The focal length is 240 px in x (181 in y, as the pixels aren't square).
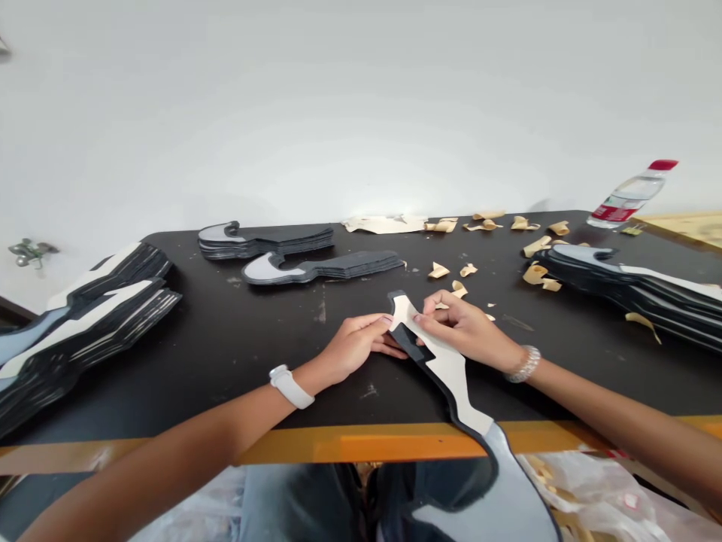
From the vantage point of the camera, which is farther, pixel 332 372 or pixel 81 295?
pixel 81 295

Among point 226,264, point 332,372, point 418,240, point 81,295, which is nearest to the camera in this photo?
point 332,372

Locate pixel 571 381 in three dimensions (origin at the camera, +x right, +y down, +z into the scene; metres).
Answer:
(0.188, 0.132, 0.247)

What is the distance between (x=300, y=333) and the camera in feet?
1.110

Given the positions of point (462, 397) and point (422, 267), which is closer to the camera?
point (462, 397)

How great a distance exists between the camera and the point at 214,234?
50.0cm

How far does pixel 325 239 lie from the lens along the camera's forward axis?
1.773 ft

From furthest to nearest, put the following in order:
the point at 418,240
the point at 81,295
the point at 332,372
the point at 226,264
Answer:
the point at 418,240 > the point at 226,264 > the point at 81,295 > the point at 332,372

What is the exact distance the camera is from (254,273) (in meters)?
0.414

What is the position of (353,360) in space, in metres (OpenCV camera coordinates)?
(-0.009, 0.125, 0.252)

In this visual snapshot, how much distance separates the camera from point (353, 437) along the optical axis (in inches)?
9.11

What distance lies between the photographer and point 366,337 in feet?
0.857

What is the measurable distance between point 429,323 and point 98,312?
43.0 centimetres

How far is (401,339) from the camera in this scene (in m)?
0.297

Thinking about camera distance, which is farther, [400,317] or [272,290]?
[272,290]

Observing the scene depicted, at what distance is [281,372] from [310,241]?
14.60 inches

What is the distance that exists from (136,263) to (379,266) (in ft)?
1.466

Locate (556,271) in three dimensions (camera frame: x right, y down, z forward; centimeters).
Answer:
(33.6, 0.0, 47.1)

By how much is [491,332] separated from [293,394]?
0.715 ft

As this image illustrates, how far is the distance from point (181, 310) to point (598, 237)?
0.970 m

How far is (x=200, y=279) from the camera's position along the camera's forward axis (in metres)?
0.442

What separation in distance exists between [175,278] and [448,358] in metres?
0.544

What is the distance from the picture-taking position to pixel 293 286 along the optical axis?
42.9 centimetres
